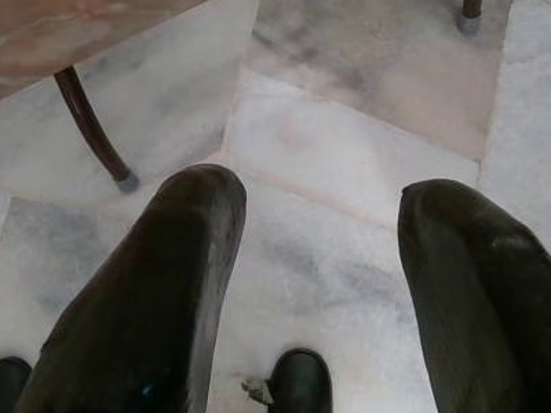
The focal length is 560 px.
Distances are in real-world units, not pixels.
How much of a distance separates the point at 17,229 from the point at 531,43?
0.693 m

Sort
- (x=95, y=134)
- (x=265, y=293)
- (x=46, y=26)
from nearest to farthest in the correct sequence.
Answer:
1. (x=46, y=26)
2. (x=95, y=134)
3. (x=265, y=293)

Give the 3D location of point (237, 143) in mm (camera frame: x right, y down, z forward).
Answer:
(-48, -80, 686)

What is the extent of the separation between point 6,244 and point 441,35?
0.612 m

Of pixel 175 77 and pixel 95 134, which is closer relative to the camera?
pixel 95 134

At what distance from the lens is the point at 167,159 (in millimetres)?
688

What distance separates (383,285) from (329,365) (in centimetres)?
11.1

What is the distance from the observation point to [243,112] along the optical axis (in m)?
0.690

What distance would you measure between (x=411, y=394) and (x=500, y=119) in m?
0.347

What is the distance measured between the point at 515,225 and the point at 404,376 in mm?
609

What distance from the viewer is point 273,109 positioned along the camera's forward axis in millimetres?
688

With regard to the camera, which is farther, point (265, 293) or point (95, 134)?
point (265, 293)

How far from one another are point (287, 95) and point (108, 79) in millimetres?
235

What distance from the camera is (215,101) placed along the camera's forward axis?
0.693 m

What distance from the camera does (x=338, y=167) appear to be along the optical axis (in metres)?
0.676

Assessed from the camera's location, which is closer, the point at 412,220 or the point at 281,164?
the point at 412,220

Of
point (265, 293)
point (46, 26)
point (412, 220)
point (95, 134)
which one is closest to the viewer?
point (412, 220)

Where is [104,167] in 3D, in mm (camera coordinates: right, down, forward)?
(-218, -51, 691)

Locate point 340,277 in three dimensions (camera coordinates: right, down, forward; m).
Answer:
(0.077, 0.082, 0.661)

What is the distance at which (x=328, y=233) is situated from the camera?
667 mm

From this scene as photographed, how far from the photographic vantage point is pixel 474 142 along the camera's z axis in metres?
0.674

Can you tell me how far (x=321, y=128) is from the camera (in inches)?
26.87

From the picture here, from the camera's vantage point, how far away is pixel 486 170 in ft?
2.200
